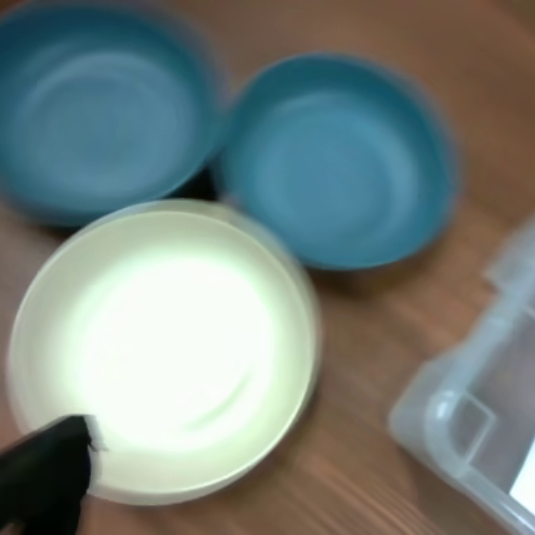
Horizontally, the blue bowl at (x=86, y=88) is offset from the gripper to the left.
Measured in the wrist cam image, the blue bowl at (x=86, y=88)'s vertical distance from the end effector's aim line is 29 millimetres up.
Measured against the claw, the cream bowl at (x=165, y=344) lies left.
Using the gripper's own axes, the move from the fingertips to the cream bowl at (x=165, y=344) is 122 millimetres left, 144 millimetres down and 238 millimetres forward.
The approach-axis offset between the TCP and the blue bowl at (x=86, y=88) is 378 millimetres.
